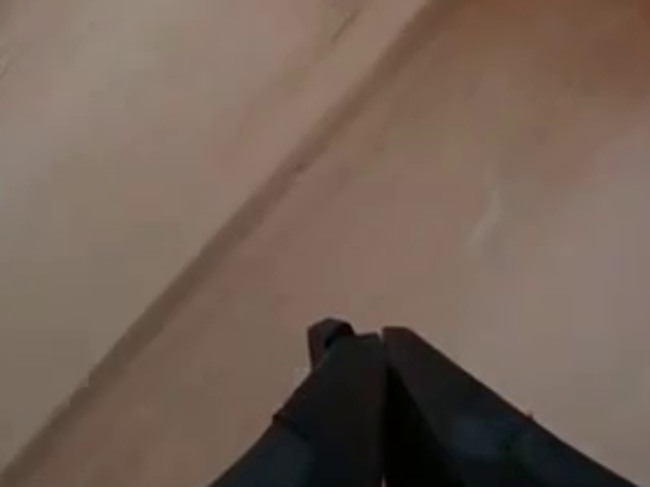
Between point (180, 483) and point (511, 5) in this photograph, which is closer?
point (180, 483)

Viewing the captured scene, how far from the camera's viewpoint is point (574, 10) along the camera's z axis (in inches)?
6.14

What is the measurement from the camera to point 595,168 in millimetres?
147

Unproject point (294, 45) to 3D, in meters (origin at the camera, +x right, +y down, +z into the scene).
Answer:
(-0.006, -0.041, 0.154)

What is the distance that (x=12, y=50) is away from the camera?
15.4 centimetres

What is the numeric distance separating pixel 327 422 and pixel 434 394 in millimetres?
14

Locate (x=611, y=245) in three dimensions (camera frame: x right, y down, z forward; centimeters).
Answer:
(5.4, 0.0, 14.3)

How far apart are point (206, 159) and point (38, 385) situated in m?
0.05

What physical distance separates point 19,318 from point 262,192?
51 mm

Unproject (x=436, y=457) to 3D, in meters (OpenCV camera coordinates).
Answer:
(0.011, 0.021, 0.073)

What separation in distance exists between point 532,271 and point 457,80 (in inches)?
1.62

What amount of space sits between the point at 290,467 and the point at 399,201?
0.09 metres

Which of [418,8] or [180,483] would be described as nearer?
[180,483]

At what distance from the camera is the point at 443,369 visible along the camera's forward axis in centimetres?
8.9

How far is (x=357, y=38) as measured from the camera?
15.4cm

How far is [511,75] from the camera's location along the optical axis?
6.00 inches

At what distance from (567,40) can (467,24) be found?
0.02m

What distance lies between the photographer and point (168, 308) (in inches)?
5.52

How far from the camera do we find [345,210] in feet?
0.48

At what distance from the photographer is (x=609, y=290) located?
14.1 cm
